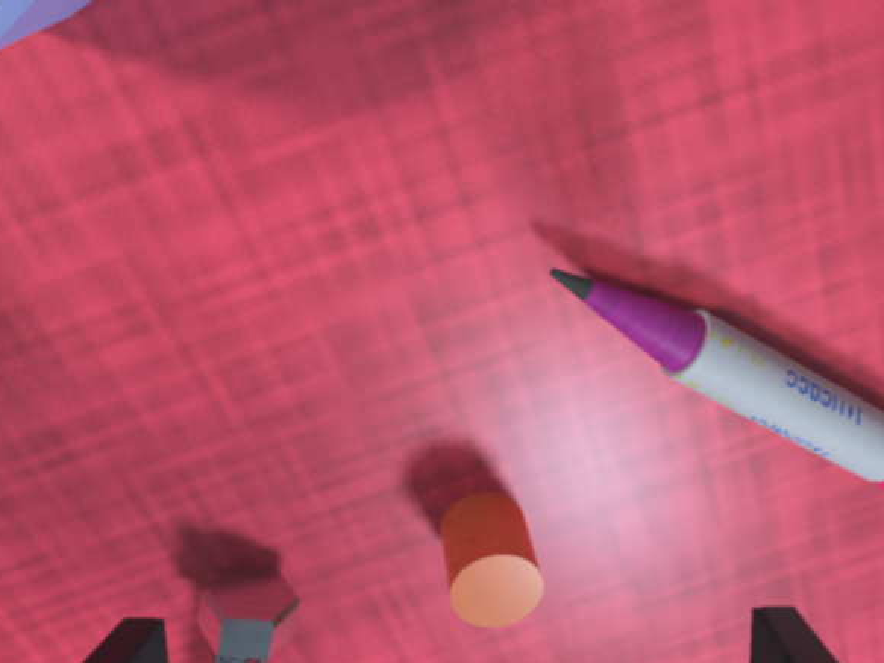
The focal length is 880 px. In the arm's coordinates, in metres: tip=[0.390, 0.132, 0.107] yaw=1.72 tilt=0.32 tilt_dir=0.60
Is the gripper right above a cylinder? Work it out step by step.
Cylinder: at (490, 560)
Where the gripper would land: (430, 463)
Error right in the picture ≈ 0.010 m
Error up in the picture ≈ -0.011 m
Picture right, in the arm's axes = (cos(yaw), sin(yaw)) = (cos(1.72), sin(1.72)) = (-0.149, 0.989)
Picture up, in the arm's axes = (-sin(yaw), cos(yaw)) = (-0.989, -0.149)
Move = error right · picture right + error up · picture up = 0.010 · (-0.149, 0.989) + (-0.011) · (-0.989, -0.149) = (0.009, 0.012) m
Target = tip + move = (0.390, 0.132) + (0.009, 0.012) = (0.399, 0.144) m
Length of the move = √(0.009² + 0.012²) = 0.015 m
Lined up (within 0.02 m)? 0.015 < 0.02, so yes
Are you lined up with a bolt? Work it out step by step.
Bolt: at (243, 639)
Where the gripper would land: (430, 463)
Error right in the picture ≈ -0.043 m
Error up in the picture ≈ -0.028 m
Picture right, in the arm's axes = (cos(yaw), sin(yaw)) = (cos(1.72), sin(1.72)) = (-0.149, 0.989)
Picture up, in the arm's axes = (-sin(yaw), cos(yaw)) = (-0.989, -0.149)
Move = error right · picture right + error up · picture up = -0.043 · (-0.149, 0.989) + (-0.028) · (-0.989, -0.149) = (0.034, -0.038) m
Target = tip + move = (0.390, 0.132) + (0.034, -0.038) = (0.424, 0.094) m
Length of the move = √(0.034² + (-0.038)²) = 0.051 m
Lined up (within 0.02 m)? 0.051 ≥ 0.02, so no
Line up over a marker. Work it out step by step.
Marker: at (766, 387)
Where the gripper would land: (430, 463)
Error right in the picture ≈ 0.068 m
Error up in the picture ≈ 0.021 m
Picture right, in the arm's axes = (cos(yaw), sin(yaw)) = (cos(1.72), sin(1.72)) = (-0.149, 0.989)
Picture up, in the arm's axes = (-sin(yaw), cos(yaw)) = (-0.989, -0.149)
Move = error right · picture right + error up · picture up = 0.068 · (-0.149, 0.989) + 0.021 · (-0.989, -0.149) = (-0.031, 0.064) m
Target = tip + move = (0.390, 0.132) + (-0.031, 0.064) = (0.359, 0.196) m
Length of the move = √((-0.031)² + 0.064²) = 0.071 m
Lined up before moving (within 0.02 m)? 0.071 ≥ 0.02, so no
